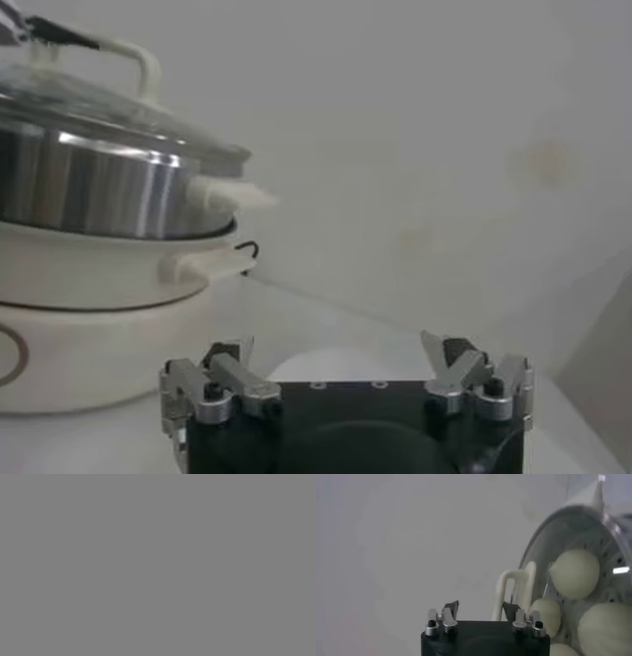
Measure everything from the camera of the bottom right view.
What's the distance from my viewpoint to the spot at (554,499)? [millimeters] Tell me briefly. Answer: Seen from the camera, the spot at (554,499) lies at a depth of 665 mm.
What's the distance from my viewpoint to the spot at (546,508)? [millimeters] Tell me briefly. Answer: Seen from the camera, the spot at (546,508) lies at a depth of 655 mm.
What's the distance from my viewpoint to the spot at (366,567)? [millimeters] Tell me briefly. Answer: Seen from the camera, the spot at (366,567) lies at a depth of 550 mm.
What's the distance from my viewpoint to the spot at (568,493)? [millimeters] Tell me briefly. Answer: Seen from the camera, the spot at (568,493) lies at a depth of 675 mm.
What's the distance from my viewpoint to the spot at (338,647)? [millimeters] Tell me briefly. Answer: Seen from the camera, the spot at (338,647) lies at a depth of 503 mm.
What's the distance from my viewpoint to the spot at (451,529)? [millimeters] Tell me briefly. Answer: Seen from the camera, the spot at (451,529) lies at a depth of 605 mm.
